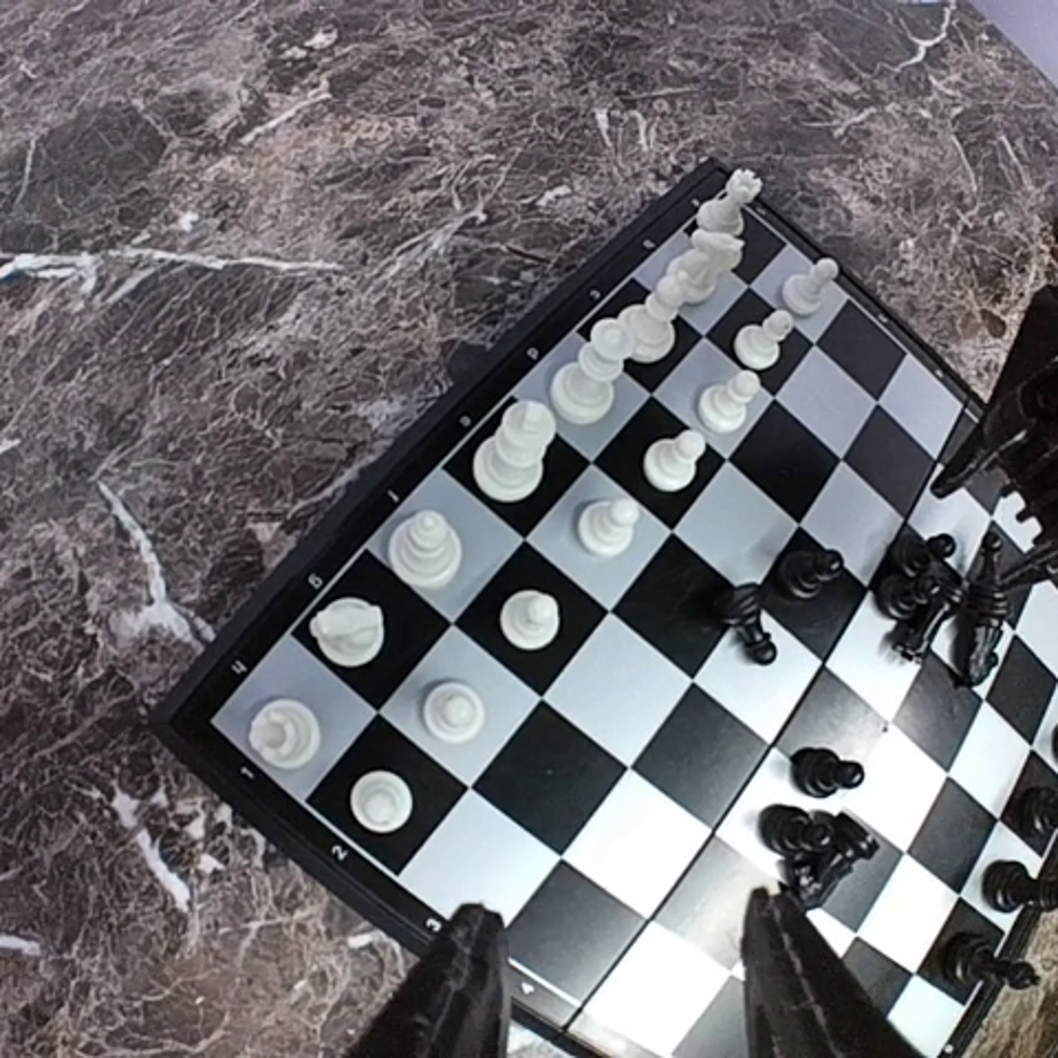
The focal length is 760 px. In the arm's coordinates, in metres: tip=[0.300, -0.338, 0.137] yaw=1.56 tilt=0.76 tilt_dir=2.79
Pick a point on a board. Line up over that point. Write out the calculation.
Board: pixel (596, 814)
Spot straight below the gripper: (505, 846)
Offset right in the picture ≈ 0.026 m
Offset up in the picture ≈ 0.008 m
Picture right, in the arm's axes = (cos(yaw), sin(yaw)) = (cos(1.56), sin(1.56)) = (0.011, 1.000)
Picture up, in the arm's axes = (-sin(yaw), cos(yaw)) = (-1.000, 0.011)
Move = offset right × picture right + offset up × picture up = 0.026 × (0.011, 1.000) + 0.008 × (-1.000, 0.011) = (-0.008, 0.026) m
Goal = tip + move = (0.300, -0.338) + (-0.008, 0.026) = (0.292, -0.312) m
Distance to move = √((-0.008)² + 0.026²) = 0.027 m
Lined up before the move (within 0.02 m)? 0.027 ≥ 0.02, so no
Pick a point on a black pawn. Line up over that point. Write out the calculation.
Black pawn: pixel (816, 770)
Spot straight below the gripper: (505, 846)
Offset right in the picture ≈ 0.092 m
Offset up in the picture ≈ 0.018 m
Picture right, in the arm's axes = (cos(yaw), sin(yaw)) = (cos(1.56), sin(1.56)) = (0.011, 1.000)
Picture up, in the arm's axes = (-sin(yaw), cos(yaw)) = (-1.000, 0.011)
Move = offset right × picture right + offset up × picture up = 0.092 × (0.011, 1.000) + 0.018 × (-1.000, 0.011) = (-0.017, 0.092) m
Goal = tip + move = (0.300, -0.338) + (-0.017, 0.092) = (0.283, -0.246) m
Distance to move = √((-0.017)² + 0.092²) = 0.094 m
Lined up before the move (within 0.02 m)? 0.094 ≥ 0.02, so no
